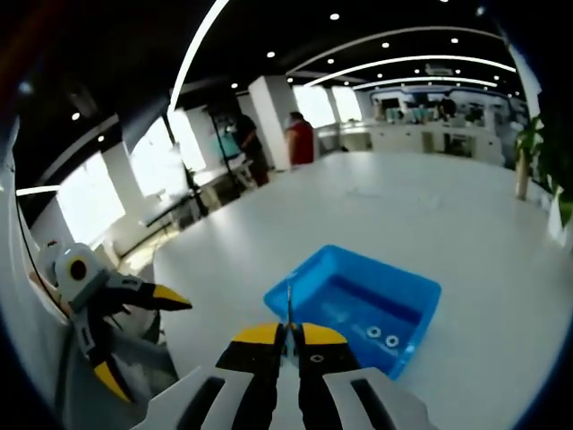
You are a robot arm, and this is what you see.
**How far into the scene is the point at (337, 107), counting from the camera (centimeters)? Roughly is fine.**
I'd say 453 centimeters.

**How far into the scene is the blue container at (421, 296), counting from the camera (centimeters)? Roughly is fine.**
I'd say 17 centimeters.

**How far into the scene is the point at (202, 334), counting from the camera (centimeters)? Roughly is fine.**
I'd say 24 centimeters.

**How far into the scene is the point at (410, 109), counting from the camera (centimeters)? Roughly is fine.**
I'd say 338 centimeters.

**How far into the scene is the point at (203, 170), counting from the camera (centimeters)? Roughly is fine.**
I'd say 369 centimeters.

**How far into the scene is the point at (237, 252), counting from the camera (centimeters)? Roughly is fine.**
I'd say 43 centimeters.

